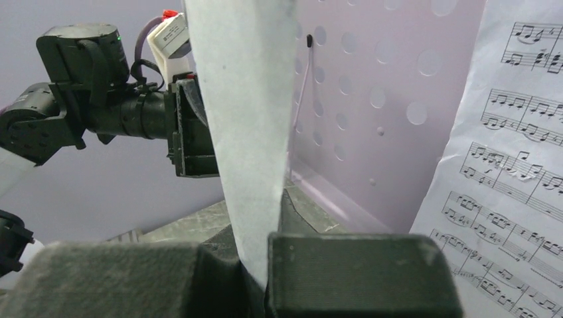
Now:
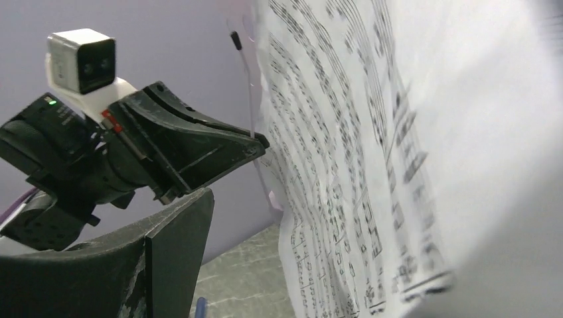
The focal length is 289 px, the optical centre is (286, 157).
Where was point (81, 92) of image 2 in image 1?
[169, 57]
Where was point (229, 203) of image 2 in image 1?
hidden
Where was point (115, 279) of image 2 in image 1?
on the gripper
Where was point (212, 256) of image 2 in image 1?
[168, 220]
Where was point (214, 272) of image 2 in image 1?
[171, 235]
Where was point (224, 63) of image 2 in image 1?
hidden
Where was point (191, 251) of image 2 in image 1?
on the gripper
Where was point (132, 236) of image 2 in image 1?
on the gripper
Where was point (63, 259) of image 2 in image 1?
on the gripper
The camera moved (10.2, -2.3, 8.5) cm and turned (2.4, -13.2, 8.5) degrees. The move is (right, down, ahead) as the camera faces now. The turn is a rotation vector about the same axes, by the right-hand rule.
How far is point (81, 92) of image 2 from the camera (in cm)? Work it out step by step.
Same point in image 1: (169, 57)
Lens distortion: small
Without the rotation = (169, 57) rotated by (-2.4, 13.2, -8.5) degrees = (230, 89)
Disparity in x = 230 - 81 = 149 px
Pixels from centre = 230 - 286 = -56 px
Depth = (focal length * move right - pixels from centre * move ahead) / disparity = (289 * 10.2 - (-56) * 8.5) / 149 = (2947.8 - (-476)) / 149 = 3423.8 / 149 = 23.0 cm
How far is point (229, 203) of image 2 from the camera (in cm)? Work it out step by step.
Same point in image 1: hidden, so can't triangulate
Depth by eye ~ 81.2 cm
